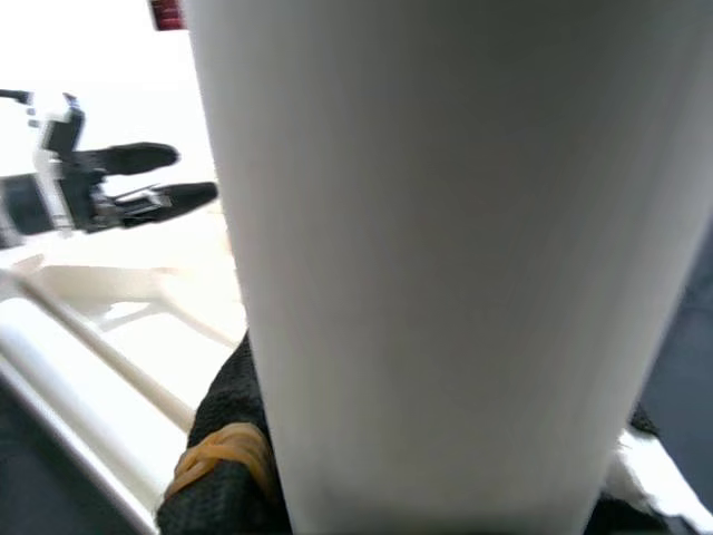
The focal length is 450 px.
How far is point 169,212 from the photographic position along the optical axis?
368 mm

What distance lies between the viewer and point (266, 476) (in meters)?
0.063

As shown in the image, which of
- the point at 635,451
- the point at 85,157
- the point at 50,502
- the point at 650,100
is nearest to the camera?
the point at 650,100

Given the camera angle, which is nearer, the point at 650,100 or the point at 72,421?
the point at 650,100

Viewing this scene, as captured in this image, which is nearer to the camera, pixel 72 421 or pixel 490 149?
pixel 490 149

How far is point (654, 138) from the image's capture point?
4.4 centimetres

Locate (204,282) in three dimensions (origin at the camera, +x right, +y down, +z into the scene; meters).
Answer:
(-0.128, 0.017, 0.373)

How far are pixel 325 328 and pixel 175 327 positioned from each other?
310 mm

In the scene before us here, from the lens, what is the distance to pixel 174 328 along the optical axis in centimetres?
33.1

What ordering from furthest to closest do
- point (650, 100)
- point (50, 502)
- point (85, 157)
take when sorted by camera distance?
1. point (85, 157)
2. point (50, 502)
3. point (650, 100)

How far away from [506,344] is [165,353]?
0.300 meters

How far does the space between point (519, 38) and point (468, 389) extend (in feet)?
0.126

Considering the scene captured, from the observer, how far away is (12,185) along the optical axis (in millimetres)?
297

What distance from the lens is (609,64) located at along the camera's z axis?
4.1 centimetres

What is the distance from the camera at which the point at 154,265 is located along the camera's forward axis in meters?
0.378

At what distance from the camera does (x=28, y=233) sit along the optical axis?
0.315 meters

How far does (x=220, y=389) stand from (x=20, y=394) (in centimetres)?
27.4

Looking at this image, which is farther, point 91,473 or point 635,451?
point 91,473

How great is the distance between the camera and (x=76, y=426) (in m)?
0.251

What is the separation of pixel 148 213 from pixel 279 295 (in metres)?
0.344

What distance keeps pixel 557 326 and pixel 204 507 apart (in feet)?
0.166

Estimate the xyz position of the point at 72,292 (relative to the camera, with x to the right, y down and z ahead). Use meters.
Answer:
(-0.221, 0.024, 0.348)

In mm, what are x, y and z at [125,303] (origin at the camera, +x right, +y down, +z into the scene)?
(-182, 33, 351)
